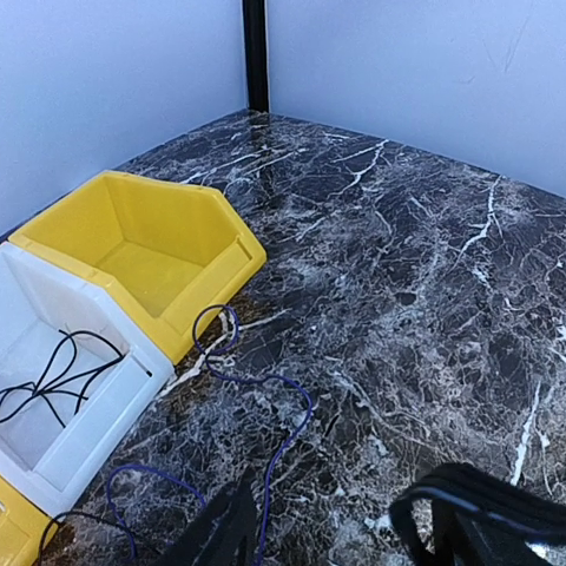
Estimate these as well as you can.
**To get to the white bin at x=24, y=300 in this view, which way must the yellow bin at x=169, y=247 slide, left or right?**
left

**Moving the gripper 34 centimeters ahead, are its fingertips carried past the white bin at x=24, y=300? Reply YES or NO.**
YES

